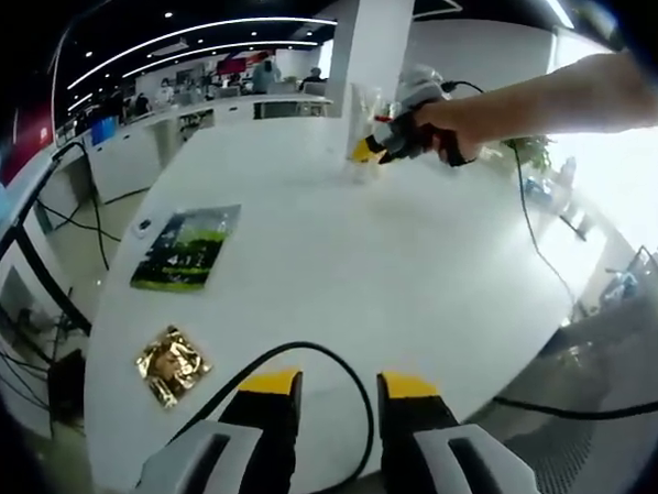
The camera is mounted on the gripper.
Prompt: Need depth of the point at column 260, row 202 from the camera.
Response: 34.1 centimetres.

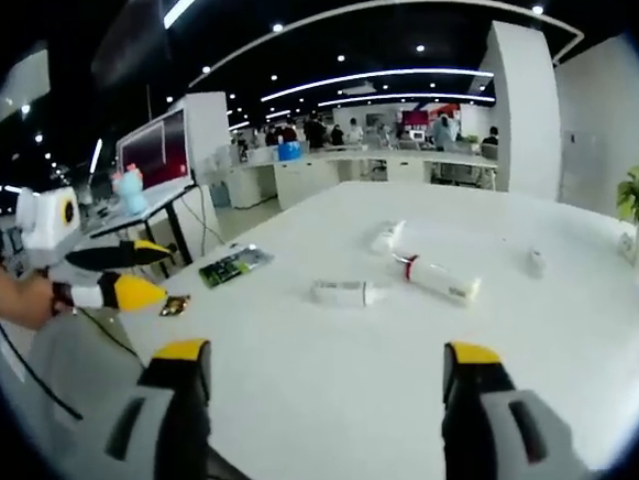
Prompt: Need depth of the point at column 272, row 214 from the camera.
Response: 333.9 centimetres.

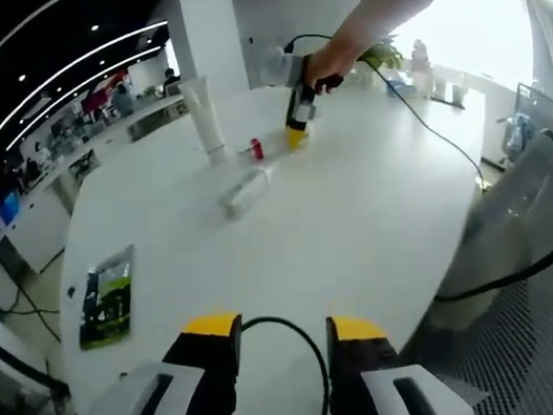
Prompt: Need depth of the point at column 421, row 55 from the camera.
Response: 60.9 centimetres.

